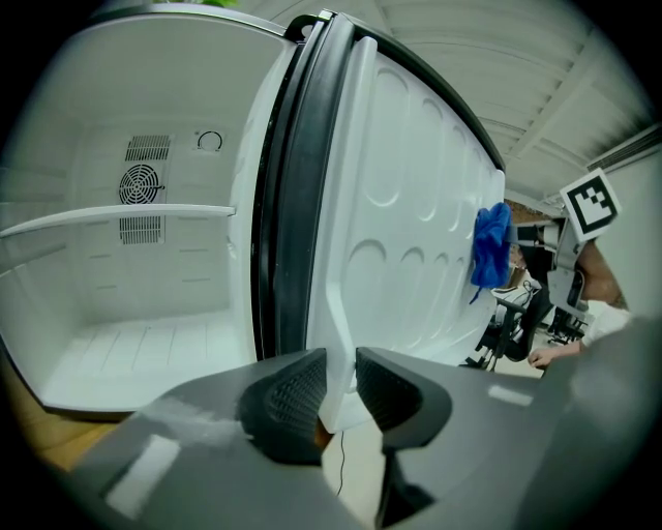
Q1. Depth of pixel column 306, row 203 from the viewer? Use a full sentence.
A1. Seen from the camera, pixel column 306, row 203 lies at a depth of 91 mm.

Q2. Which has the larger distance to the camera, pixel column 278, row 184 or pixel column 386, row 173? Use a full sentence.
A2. In this photo, of pixel column 278, row 184 and pixel column 386, row 173, the more distant one is pixel column 386, row 173.

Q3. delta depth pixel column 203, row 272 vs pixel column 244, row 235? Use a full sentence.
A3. The distance from the camera to pixel column 203, row 272 exceeds that to pixel column 244, row 235 by 138 mm.

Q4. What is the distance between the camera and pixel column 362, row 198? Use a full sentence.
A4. The picture puts pixel column 362, row 198 at a depth of 117 mm.

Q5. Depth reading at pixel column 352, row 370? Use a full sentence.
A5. The estimated depth of pixel column 352, row 370 from the camera is 101 mm.

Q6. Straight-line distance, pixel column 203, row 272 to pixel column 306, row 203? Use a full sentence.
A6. The straight-line distance between pixel column 203, row 272 and pixel column 306, row 203 is 306 mm.

